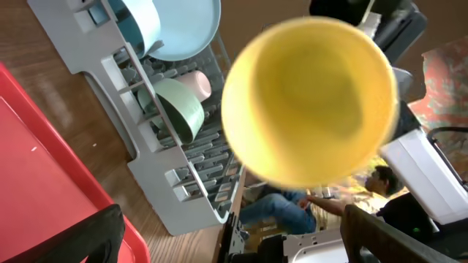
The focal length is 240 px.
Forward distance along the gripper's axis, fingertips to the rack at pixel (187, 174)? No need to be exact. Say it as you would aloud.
twenty-four centimetres
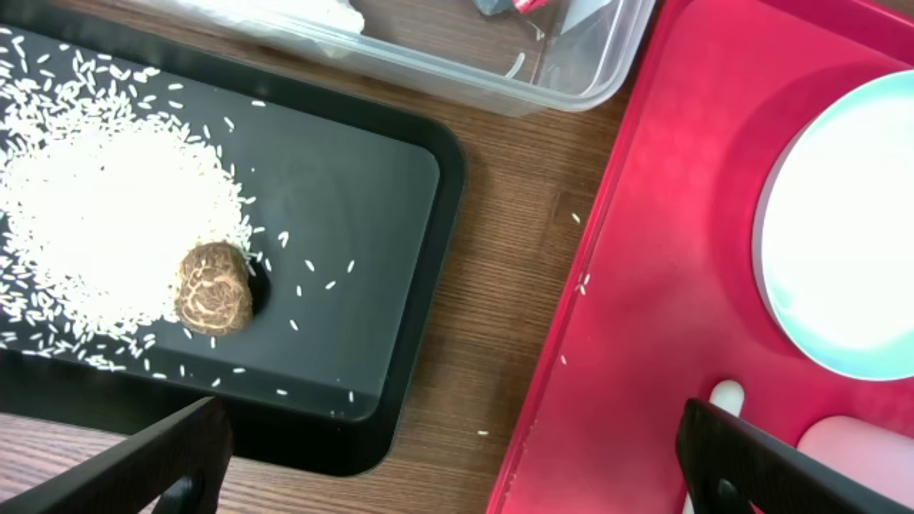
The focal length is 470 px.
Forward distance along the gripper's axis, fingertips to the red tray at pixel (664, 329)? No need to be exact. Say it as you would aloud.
seventeen centimetres
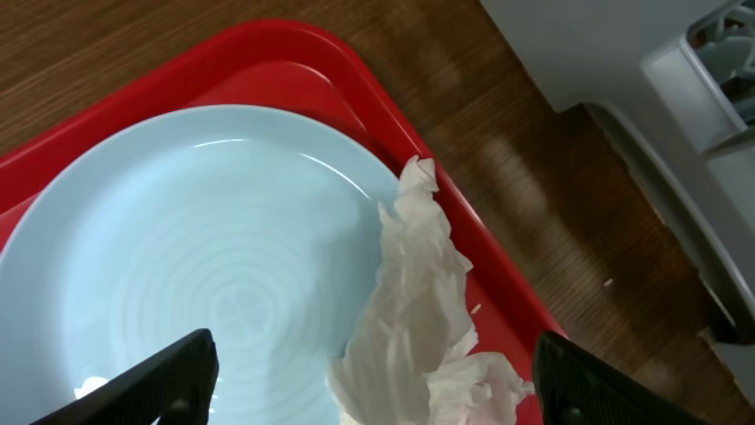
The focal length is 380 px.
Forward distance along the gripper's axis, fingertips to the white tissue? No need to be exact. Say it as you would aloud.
two centimetres
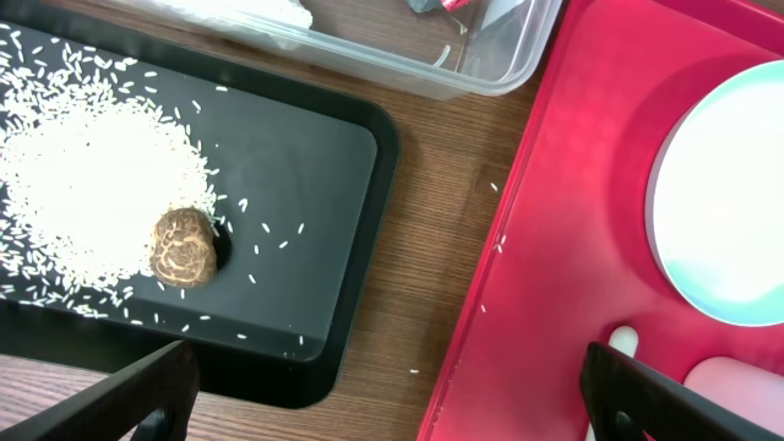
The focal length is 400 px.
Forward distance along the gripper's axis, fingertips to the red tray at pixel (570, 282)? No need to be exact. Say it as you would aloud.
seventeen centimetres
